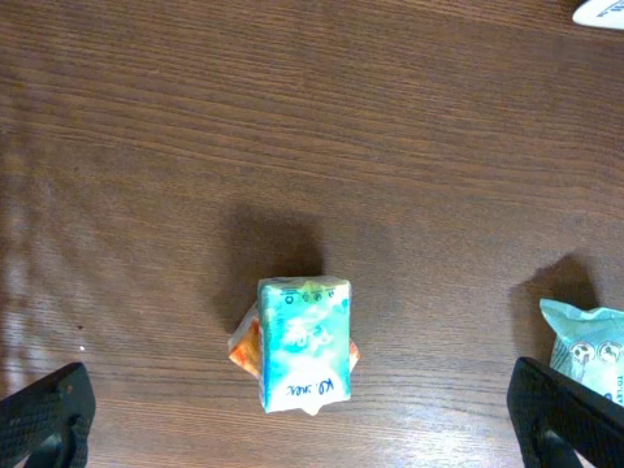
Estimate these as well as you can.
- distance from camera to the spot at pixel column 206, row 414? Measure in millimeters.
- roughly 303 mm
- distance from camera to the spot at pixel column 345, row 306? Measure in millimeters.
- roughly 245 mm
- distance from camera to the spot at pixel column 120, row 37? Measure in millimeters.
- roughly 242 mm
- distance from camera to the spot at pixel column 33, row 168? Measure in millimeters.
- roughly 255 mm
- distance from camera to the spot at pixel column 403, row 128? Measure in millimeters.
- roughly 266 mm
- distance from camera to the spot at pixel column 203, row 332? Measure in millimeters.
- roughly 288 mm
